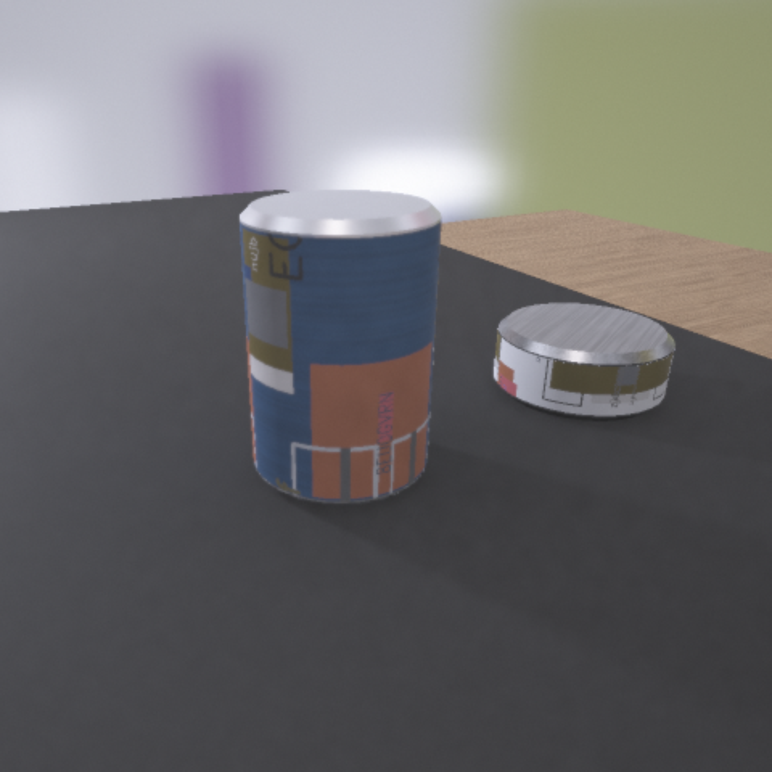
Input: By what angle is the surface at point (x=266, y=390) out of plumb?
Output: 0°
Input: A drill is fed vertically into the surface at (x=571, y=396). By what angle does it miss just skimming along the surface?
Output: 0°
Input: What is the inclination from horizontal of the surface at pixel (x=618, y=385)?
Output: 90°
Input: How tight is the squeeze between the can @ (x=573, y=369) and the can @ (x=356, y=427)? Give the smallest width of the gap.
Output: 2.7 in
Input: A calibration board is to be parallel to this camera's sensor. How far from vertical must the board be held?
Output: 24°
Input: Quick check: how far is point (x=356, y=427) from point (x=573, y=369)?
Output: 5.0 in
